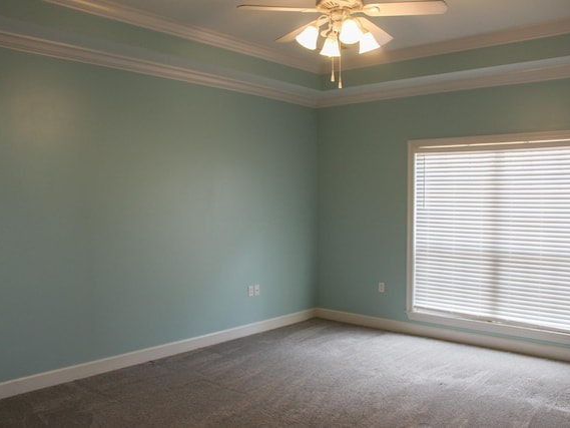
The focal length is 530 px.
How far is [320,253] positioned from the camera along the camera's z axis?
6370 mm

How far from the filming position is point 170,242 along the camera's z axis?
4.84 meters

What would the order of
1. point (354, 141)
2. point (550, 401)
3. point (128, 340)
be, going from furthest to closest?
point (354, 141), point (128, 340), point (550, 401)

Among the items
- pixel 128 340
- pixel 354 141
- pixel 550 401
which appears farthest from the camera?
pixel 354 141

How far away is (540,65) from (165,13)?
315cm

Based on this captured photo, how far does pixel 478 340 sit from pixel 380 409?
194cm

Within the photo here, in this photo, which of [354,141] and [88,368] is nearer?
[88,368]

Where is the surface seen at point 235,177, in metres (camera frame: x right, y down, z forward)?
(-0.50, -0.36, 5.41)

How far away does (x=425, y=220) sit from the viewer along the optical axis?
18.0 ft

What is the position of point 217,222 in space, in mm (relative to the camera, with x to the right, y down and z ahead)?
(-656, 79, 5239)

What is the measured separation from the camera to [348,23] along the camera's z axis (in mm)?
3110

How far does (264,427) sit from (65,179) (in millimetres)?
2353

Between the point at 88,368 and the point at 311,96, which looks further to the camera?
the point at 311,96

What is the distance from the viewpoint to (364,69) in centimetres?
538

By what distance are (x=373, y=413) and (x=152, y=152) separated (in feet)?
9.18

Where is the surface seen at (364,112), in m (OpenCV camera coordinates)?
(0.88, -1.12, 5.88)

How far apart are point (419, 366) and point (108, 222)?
2.87 metres

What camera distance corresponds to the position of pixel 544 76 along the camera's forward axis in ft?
15.3

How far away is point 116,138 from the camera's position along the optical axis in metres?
4.43

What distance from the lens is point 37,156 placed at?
3.98 m

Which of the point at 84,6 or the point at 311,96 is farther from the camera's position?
the point at 311,96

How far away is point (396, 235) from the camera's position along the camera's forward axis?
18.6 ft

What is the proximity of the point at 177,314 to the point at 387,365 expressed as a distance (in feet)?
6.34
